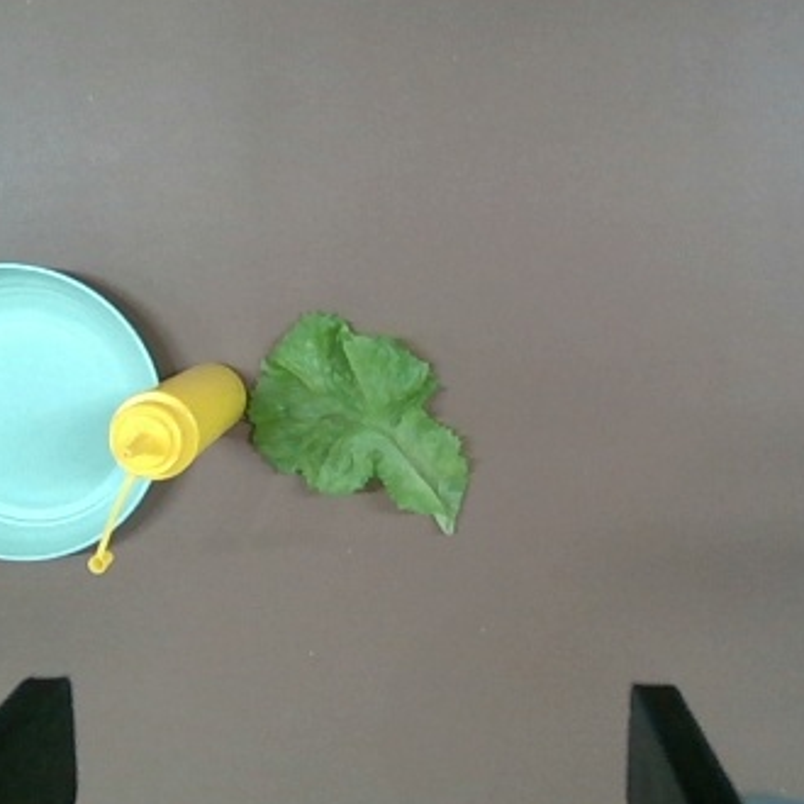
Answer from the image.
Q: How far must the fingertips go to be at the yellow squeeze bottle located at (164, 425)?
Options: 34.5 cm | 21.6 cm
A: 34.5 cm
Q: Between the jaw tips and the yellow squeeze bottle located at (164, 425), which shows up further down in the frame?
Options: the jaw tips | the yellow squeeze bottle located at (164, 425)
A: the jaw tips
